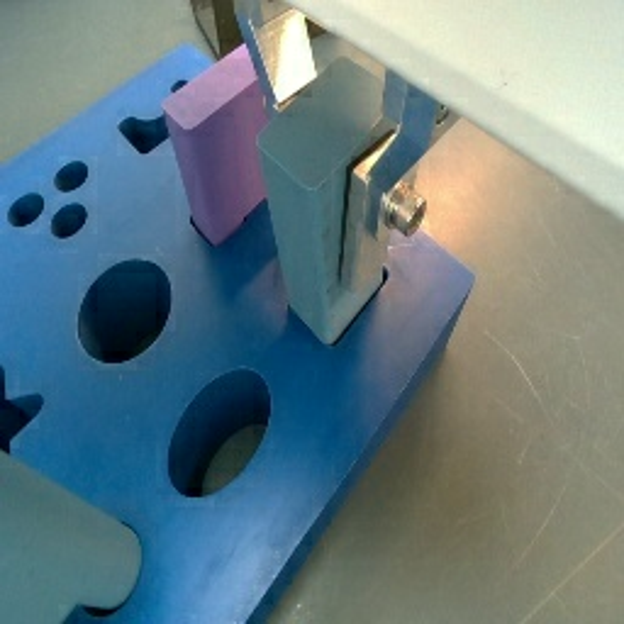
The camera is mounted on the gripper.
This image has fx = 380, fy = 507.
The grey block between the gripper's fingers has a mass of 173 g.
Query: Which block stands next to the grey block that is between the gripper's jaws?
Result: The purple block
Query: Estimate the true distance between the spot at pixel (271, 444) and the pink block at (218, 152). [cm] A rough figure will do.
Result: 10
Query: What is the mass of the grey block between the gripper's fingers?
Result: The grey block has a mass of 173 g.
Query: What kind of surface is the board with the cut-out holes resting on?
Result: A scratched, greyish metallic-looking surface
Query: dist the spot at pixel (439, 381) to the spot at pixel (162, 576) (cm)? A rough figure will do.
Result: 15
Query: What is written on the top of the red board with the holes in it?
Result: The board is blue, not red, and no writing can be seen on it.
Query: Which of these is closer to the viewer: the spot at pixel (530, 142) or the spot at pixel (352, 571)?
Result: spot at pixel (530, 142)
